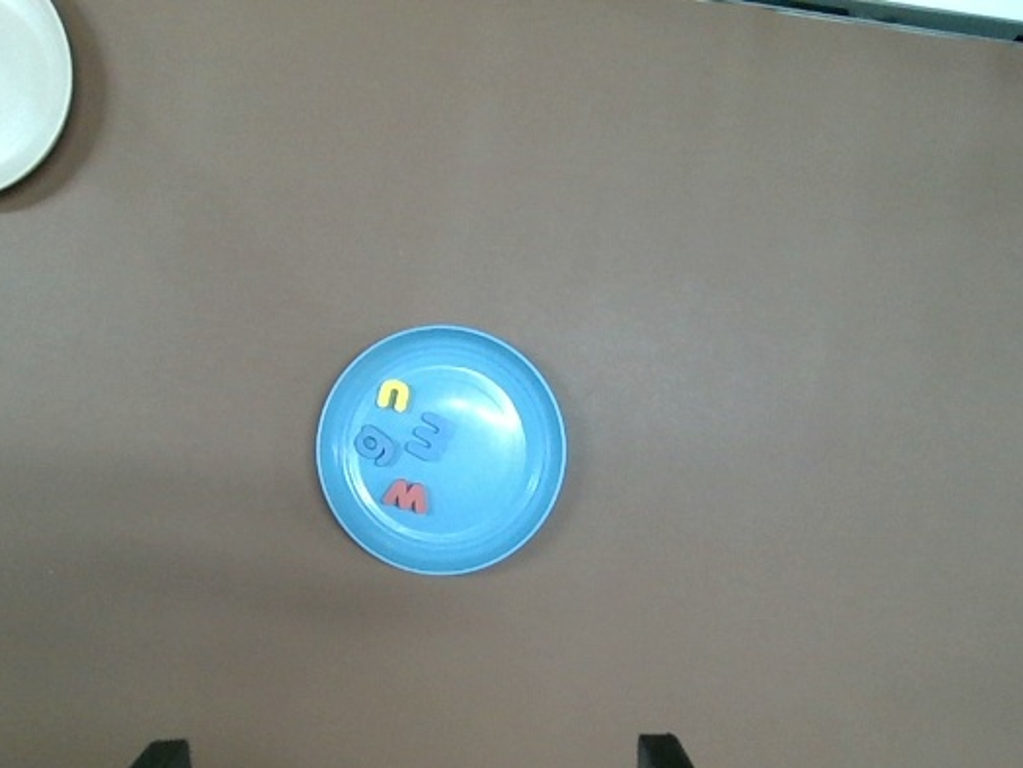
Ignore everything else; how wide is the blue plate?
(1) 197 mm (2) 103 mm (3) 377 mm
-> (1)
